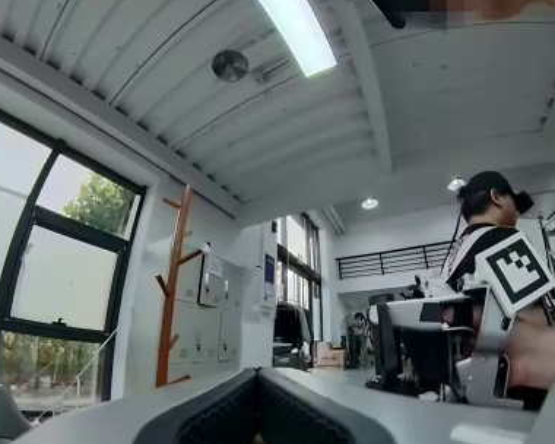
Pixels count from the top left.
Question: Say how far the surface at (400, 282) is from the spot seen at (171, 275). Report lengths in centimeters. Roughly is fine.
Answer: approx. 785 cm

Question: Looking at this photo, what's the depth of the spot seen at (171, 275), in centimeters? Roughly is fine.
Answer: approx. 64 cm

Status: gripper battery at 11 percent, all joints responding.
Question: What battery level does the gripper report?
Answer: The gripper battery is at 11 percent.

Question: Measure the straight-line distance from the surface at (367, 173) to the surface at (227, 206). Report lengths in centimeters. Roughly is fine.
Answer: approx. 172 cm

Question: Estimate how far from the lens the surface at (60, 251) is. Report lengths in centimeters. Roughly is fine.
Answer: approx. 127 cm

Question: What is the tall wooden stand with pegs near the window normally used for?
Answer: Hanging coats and hats

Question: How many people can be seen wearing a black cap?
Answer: There is one person wearing a black cap.

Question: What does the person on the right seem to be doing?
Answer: They seem to be using or testing a headset along with some equipment carrying a square black-and-white marker.

